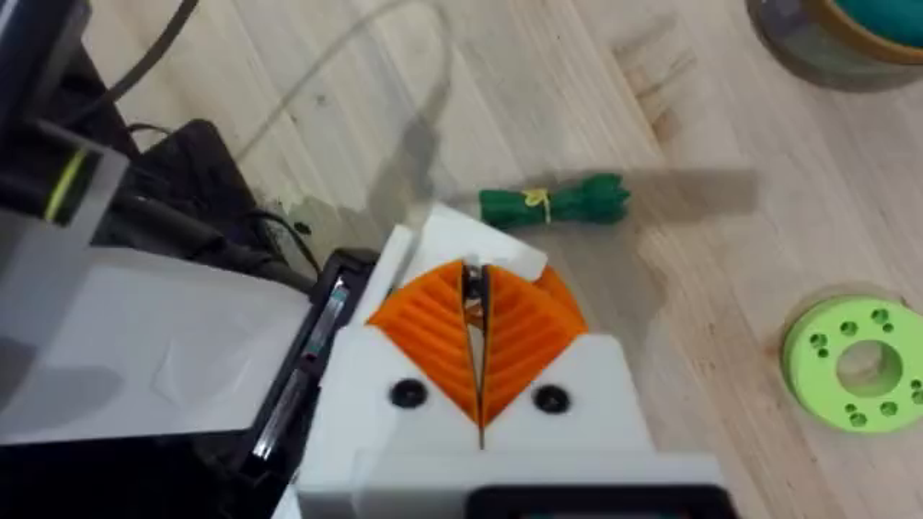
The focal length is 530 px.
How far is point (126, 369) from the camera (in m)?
0.16
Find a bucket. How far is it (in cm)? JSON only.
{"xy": [851, 30], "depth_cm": 24.6}
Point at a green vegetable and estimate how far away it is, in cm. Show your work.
Position in the image: (555, 203)
Edges: (479, 205), (629, 197)
Span in pixels = √((629 - 479)² + (205 - 197)²) = 150 px
Actual span ≈ 9.8 cm
Distance from the camera = focal length · actual span / span in pixels = 530 · 9.8 / 150 = 34.6 cm
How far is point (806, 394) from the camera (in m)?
0.34
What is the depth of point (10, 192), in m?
0.13
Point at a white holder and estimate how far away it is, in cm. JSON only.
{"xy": [462, 238], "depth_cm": 22.1}
